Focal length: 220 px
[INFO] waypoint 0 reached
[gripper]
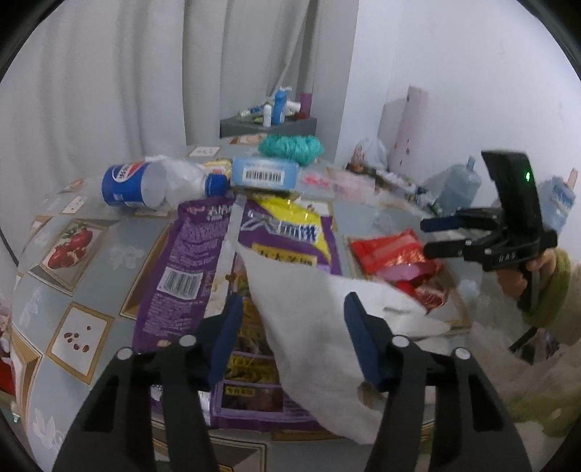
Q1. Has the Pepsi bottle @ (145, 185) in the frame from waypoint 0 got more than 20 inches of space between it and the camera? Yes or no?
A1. No

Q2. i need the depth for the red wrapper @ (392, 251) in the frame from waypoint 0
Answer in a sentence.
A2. The red wrapper @ (392, 251) in the frame from waypoint 0 lies at roughly 8.6 inches from the camera.

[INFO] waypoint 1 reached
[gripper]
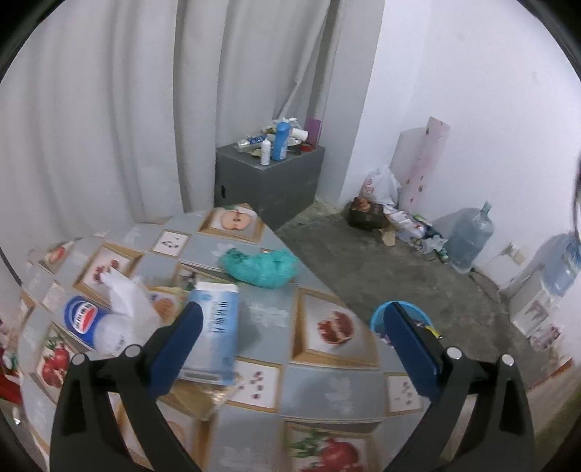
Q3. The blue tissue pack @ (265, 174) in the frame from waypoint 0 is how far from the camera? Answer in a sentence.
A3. Relative to the camera, the blue tissue pack @ (265, 174) in the frame from waypoint 0 sits at a depth of 9.8 inches.

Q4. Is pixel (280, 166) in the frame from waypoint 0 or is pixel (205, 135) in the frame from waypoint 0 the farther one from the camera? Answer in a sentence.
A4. Between pixel (280, 166) in the frame from waypoint 0 and pixel (205, 135) in the frame from waypoint 0, the more distant from the lens is pixel (205, 135) in the frame from waypoint 0.

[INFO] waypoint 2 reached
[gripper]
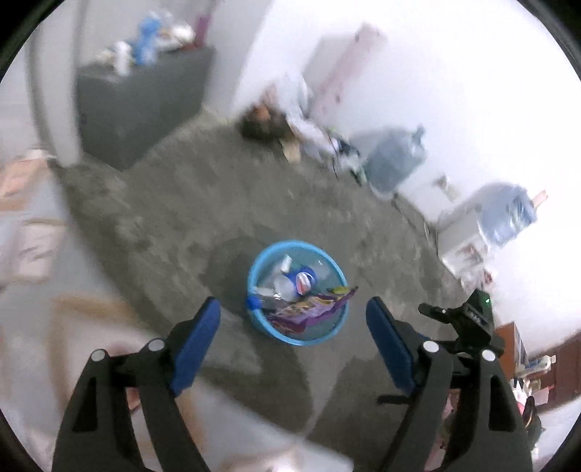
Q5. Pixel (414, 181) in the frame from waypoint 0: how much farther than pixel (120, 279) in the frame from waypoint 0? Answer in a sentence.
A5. From the viewpoint, pixel (414, 181) in the frame from waypoint 0 is farther than pixel (120, 279) in the frame from waypoint 0 by approximately 53.8 inches.

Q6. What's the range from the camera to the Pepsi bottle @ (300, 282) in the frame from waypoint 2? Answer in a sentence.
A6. Measured from the camera, the Pepsi bottle @ (300, 282) in the frame from waypoint 2 is 19.2 inches away.

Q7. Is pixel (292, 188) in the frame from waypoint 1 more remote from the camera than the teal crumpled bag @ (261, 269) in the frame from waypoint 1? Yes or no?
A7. Yes

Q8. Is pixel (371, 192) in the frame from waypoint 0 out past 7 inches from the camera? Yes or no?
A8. Yes

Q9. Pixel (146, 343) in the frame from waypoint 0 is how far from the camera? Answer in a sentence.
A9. Seen from the camera, pixel (146, 343) in the frame from waypoint 0 lies at a depth of 5.1 inches.

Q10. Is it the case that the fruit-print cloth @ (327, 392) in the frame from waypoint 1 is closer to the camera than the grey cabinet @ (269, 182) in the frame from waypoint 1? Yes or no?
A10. Yes

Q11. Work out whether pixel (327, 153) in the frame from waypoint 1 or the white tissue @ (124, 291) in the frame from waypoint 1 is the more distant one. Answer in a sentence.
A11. From the camera's viewpoint, the farther of pixel (327, 153) in the frame from waypoint 1 and the white tissue @ (124, 291) in the frame from waypoint 1 is pixel (327, 153) in the frame from waypoint 1.

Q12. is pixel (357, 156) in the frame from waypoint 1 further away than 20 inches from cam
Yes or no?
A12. Yes

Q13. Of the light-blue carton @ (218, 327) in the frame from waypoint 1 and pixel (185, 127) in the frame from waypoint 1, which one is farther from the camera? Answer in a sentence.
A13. Of the pair pixel (185, 127) in the frame from waypoint 1 and the light-blue carton @ (218, 327) in the frame from waypoint 1, the one farther out is pixel (185, 127) in the frame from waypoint 1.

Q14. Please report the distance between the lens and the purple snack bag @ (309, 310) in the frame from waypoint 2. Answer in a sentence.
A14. Looking through the camera, the purple snack bag @ (309, 310) in the frame from waypoint 2 is about 19.4 inches away.

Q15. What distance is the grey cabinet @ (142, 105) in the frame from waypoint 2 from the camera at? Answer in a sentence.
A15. The camera's distance to the grey cabinet @ (142, 105) in the frame from waypoint 2 comes out to 21.3 inches.

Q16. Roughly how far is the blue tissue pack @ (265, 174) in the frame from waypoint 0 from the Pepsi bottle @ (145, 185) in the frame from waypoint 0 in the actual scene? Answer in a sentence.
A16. The actual distance between the blue tissue pack @ (265, 174) in the frame from waypoint 0 and the Pepsi bottle @ (145, 185) in the frame from waypoint 0 is close to 6.1 inches.

